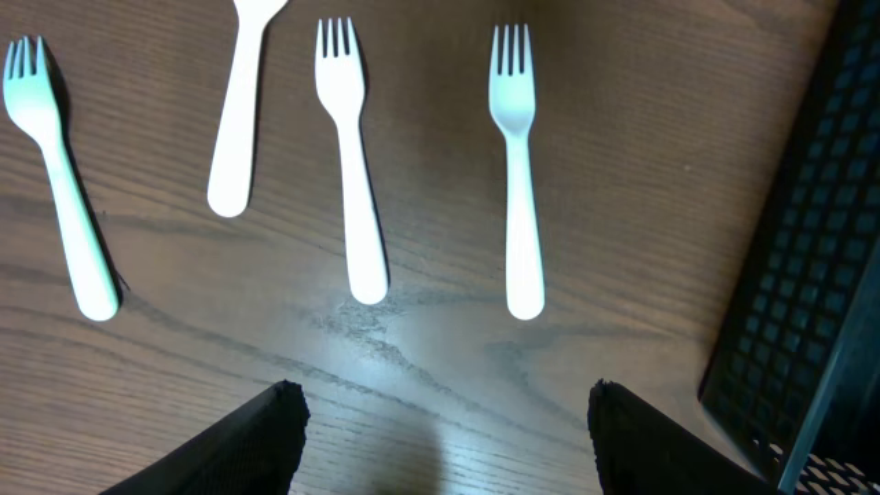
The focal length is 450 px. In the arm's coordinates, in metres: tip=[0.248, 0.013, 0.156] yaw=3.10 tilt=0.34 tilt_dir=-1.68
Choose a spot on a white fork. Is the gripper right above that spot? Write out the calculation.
White fork: pixel (29, 96)
Where the gripper would land: (434, 273)
Gap right in the image ~ -0.217 m
Gap up in the image ~ 0.095 m
Image right, in the arm's axes = (cos(yaw), sin(yaw)) = (cos(3.10), sin(3.10)) = (-0.999, 0.042)
Image up, in the arm's axes = (-sin(yaw), cos(yaw)) = (-0.042, -0.999)
Move = gap right * image right + gap up * image up = -0.217 * (-0.999, 0.042) + 0.095 * (-0.042, -0.999) = (0.213, -0.104) m
Goal = tip + move = (0.248, 0.013) + (0.213, -0.104) = (0.461, -0.091) m
Distance to move = sqrt(0.213**2 + (-0.104)**2) = 0.237 m
Lined up (within 0.02 m)? 0.237 >= 0.02, so no
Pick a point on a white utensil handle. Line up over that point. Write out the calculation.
White utensil handle: pixel (524, 245)
Where the gripper would land: (434, 273)
Gap right in the image ~ 0.051 m
Gap up in the image ~ 0.017 m
Image right, in the arm's axes = (cos(yaw), sin(yaw)) = (cos(3.10), sin(3.10)) = (-0.999, 0.042)
Image up, in the arm's axes = (-sin(yaw), cos(yaw)) = (-0.042, -0.999)
Move = gap right * image right + gap up * image up = 0.051 * (-0.999, 0.042) + 0.017 * (-0.042, -0.999) = (-0.052, -0.015) m
Goal = tip + move = (0.248, 0.013) + (-0.052, -0.015) = (0.196, -0.002) m
Distance to move = sqrt((-0.052)**2 + (-0.015)**2) = 0.054 m
Lined up to begin with (within 0.02 m)? 0.054 >= 0.02, so no
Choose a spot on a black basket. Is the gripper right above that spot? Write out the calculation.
Black basket: pixel (789, 396)
Where the gripper would land: (434, 273)
Gap right in the image ~ 0.164 m
Gap up in the image ~ -0.044 m
Image right, in the arm's axes = (cos(yaw), sin(yaw)) = (cos(3.10), sin(3.10)) = (-0.999, 0.042)
Image up, in the arm's axes = (-sin(yaw), cos(yaw)) = (-0.042, -0.999)
Move = gap right * image right + gap up * image up = 0.164 * (-0.999, 0.042) + (-0.044) * (-0.042, -0.999) = (-0.162, 0.051) m
Goal = tip + move = (0.248, 0.013) + (-0.162, 0.051) = (0.086, 0.064) m
Distance to move = sqrt((-0.162)**2 + 0.051**2) = 0.170 m
Lined up (within 0.02 m)? 0.170 >= 0.02, so no
